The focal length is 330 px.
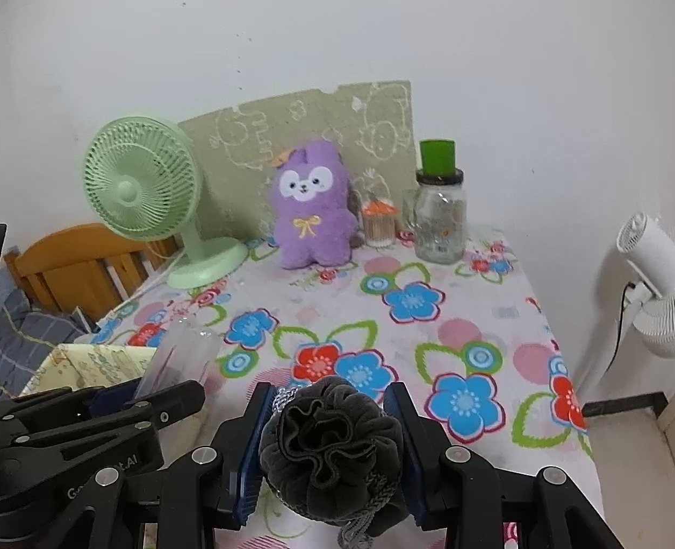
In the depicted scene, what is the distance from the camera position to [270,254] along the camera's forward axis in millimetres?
617

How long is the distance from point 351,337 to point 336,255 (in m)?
0.18

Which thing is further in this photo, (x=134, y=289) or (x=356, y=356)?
(x=134, y=289)

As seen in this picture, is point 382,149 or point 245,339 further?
point 382,149

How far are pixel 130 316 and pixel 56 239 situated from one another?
59.4 centimetres

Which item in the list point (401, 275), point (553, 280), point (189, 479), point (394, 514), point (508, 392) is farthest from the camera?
point (553, 280)

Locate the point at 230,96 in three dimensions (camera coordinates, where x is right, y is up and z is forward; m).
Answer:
(-0.199, 0.344, 0.544)

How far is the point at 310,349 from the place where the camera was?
38.2 cm

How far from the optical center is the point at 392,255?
0.55 metres

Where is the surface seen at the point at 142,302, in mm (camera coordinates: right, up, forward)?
(-365, -44, 543)

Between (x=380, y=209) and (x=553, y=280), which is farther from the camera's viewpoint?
(x=553, y=280)

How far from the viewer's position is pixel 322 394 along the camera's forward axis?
9.0 cm

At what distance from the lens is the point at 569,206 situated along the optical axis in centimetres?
54.1

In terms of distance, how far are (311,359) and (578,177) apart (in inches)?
23.62

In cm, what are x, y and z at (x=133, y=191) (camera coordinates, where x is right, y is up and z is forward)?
(-30.0, 13.1, 41.3)

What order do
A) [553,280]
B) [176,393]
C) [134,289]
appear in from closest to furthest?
1. [176,393]
2. [553,280]
3. [134,289]

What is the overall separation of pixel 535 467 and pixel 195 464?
10.85 inches

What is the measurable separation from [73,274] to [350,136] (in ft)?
3.06

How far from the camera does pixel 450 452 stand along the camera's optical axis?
7.1cm

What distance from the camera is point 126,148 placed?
385mm

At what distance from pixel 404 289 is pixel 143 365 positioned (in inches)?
13.59

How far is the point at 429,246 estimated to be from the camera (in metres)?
0.49

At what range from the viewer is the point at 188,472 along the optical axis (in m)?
0.06
